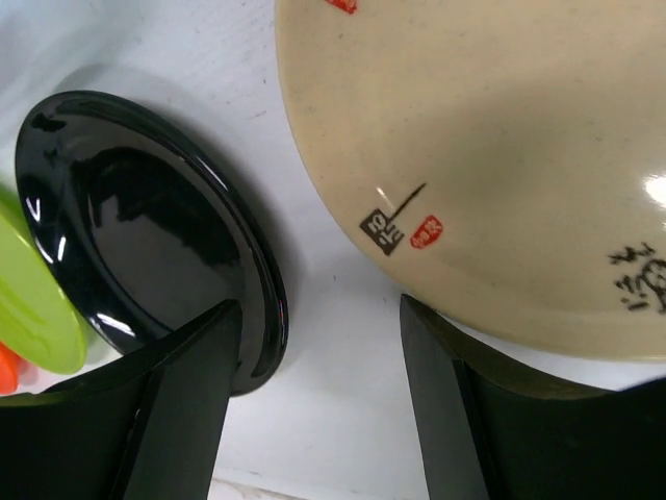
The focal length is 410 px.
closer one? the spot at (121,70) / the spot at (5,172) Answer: spot at (121,70)
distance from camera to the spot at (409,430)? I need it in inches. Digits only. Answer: 7.3
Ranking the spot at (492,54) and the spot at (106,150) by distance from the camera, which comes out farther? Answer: spot at (106,150)
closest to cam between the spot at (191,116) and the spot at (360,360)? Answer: spot at (191,116)
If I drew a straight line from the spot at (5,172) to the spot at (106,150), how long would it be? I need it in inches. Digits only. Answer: 4.3
